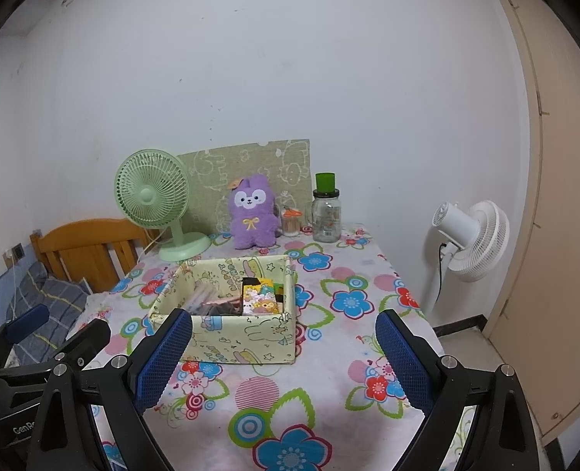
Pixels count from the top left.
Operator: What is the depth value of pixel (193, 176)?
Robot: Approximately 28.2 inches.
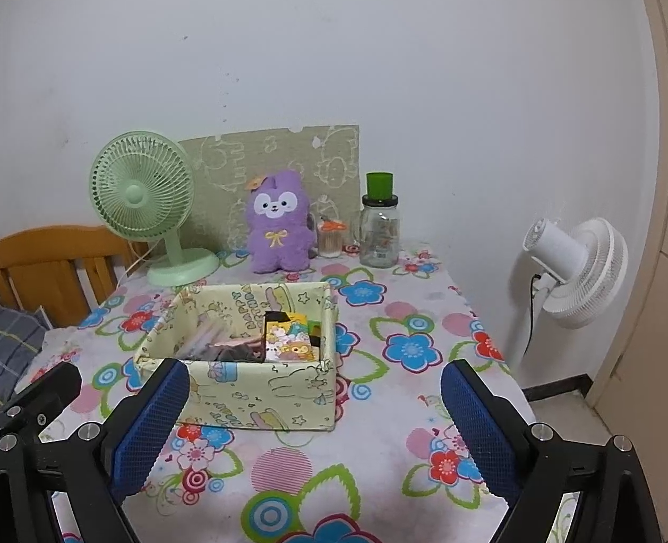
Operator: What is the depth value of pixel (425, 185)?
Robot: Approximately 28.9 inches.
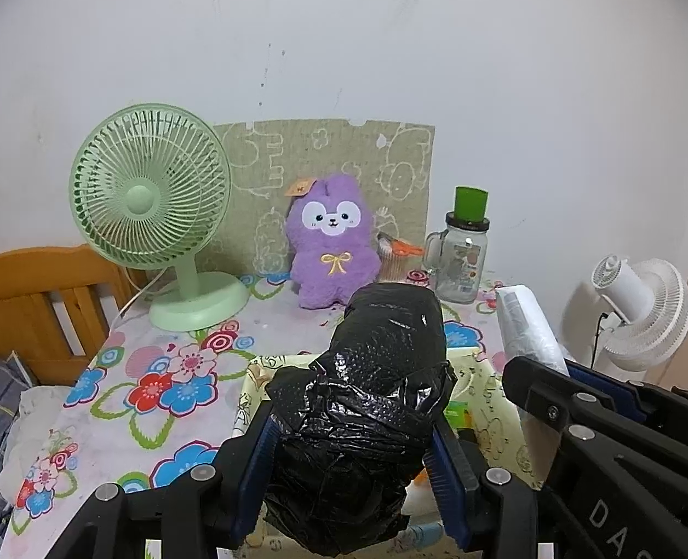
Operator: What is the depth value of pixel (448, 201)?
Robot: Approximately 24.1 inches.
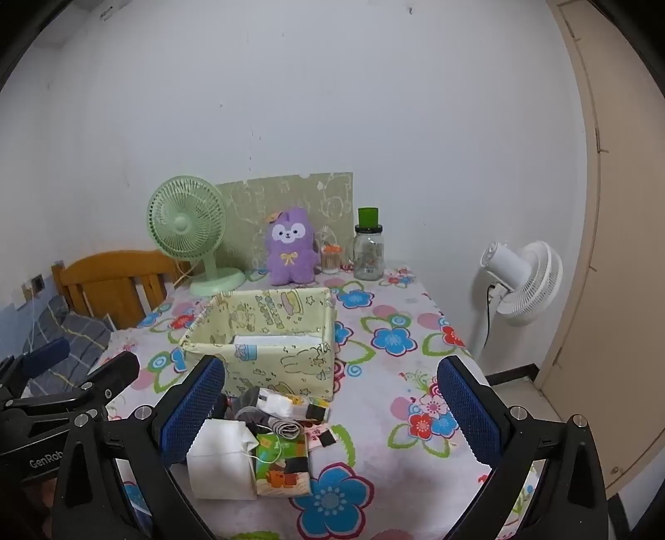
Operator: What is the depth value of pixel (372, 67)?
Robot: Approximately 21.7 inches.
